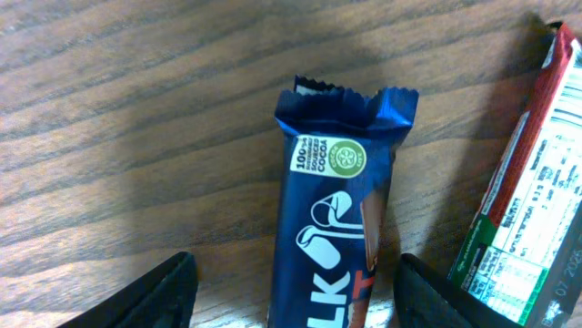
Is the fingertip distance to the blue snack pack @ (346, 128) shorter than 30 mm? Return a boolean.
False
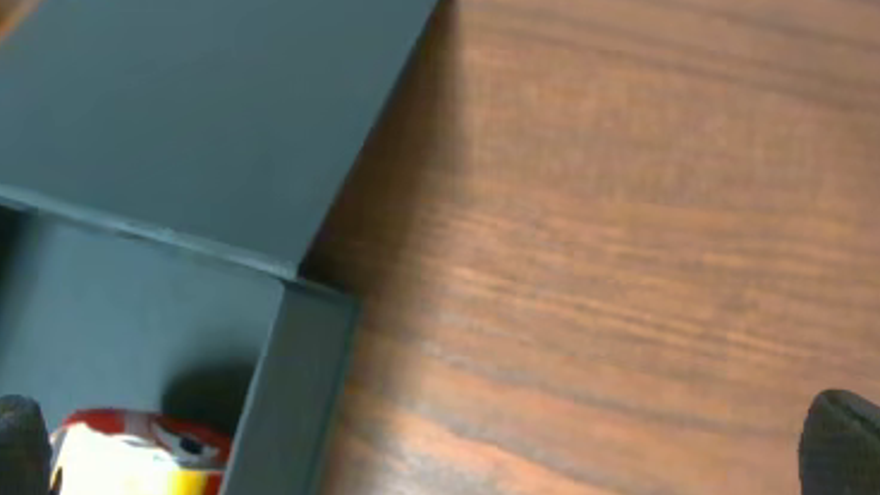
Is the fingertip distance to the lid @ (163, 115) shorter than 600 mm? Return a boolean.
True
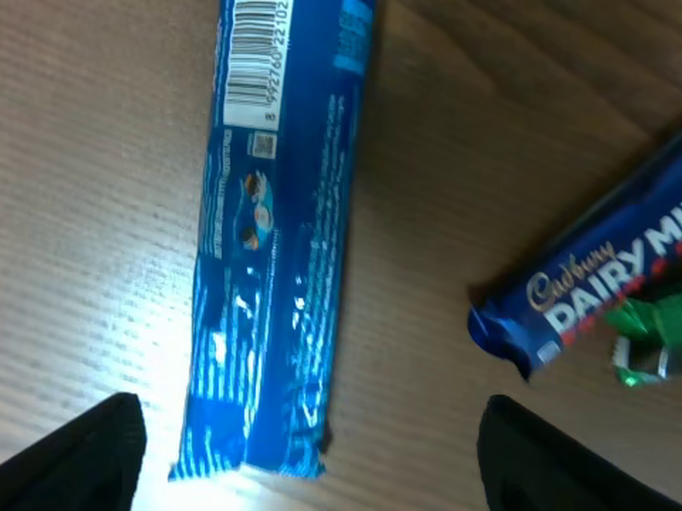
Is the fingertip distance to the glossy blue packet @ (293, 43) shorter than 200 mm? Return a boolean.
True
